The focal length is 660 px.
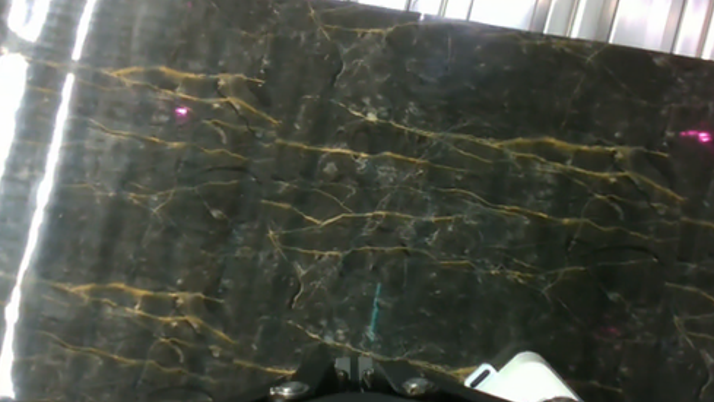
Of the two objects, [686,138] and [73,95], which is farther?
[73,95]

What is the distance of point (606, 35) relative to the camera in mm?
401

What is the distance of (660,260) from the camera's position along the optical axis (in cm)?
39.8

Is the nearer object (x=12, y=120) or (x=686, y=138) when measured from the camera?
(x=686, y=138)

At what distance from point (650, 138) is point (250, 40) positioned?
0.257 m

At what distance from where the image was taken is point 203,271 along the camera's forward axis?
1.412 feet

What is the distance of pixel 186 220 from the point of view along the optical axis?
0.431 meters

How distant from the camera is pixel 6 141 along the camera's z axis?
0.445 metres

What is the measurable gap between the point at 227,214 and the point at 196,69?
96 millimetres

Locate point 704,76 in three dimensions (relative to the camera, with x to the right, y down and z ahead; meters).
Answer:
(0.209, -0.075, 0.394)

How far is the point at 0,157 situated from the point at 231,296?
0.597 feet

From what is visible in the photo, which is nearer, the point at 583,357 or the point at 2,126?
the point at 583,357

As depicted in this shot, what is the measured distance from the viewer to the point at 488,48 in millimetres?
408

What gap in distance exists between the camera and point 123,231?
0.436 meters

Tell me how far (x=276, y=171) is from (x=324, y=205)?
0.125ft

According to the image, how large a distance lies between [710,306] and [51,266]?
0.416 meters

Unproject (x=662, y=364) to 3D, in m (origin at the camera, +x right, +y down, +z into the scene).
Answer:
(0.184, 0.098, 0.398)

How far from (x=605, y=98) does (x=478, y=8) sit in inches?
3.78

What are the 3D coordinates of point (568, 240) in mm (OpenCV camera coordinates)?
(130, 24, 404)

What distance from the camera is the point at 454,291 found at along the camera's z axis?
0.412 metres

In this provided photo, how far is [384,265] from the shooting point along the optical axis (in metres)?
0.417
